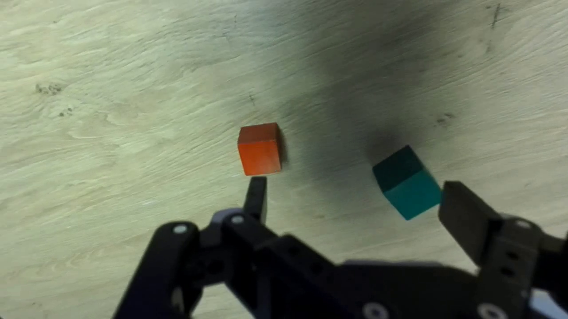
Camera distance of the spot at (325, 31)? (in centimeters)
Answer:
29.6 cm from the camera.
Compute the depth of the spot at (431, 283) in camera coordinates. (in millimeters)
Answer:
90 mm.
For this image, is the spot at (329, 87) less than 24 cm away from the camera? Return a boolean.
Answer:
False
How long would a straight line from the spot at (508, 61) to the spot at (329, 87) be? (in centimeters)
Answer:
Close to 17.2 cm.
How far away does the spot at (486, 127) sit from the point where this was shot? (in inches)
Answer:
About 13.8 in from the camera.
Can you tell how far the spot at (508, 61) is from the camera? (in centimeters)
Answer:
Close to 31.3 cm.
